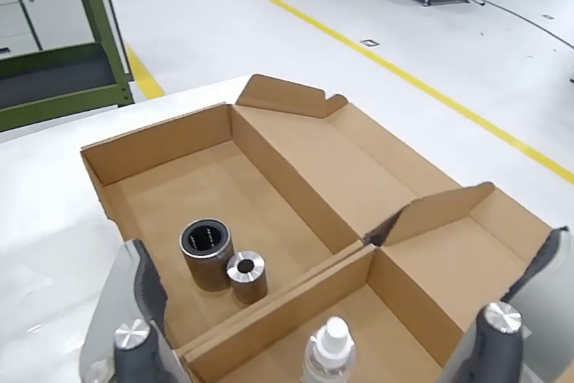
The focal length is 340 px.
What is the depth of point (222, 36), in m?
2.13
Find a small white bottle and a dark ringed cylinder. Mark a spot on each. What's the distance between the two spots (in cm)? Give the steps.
Small white bottle: at (329, 359), depth ≈ 23.4 cm
Dark ringed cylinder: at (207, 253), depth ≈ 32.8 cm
Gap in the image plane ≈ 13.6 cm
Depth gap = 32.8 - 23.4 = 9.4 cm
Straight-line distance = sqrt(gap in the image plane^2 + depth gap^2) = sqrt(13.6^2 + 9.4^2) = 16.5 cm
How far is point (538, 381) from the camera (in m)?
0.08
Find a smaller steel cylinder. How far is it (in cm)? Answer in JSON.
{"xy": [247, 276], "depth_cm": 33.7}
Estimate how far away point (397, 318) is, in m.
0.37
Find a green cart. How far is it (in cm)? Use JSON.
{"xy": [35, 74], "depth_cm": 97.5}
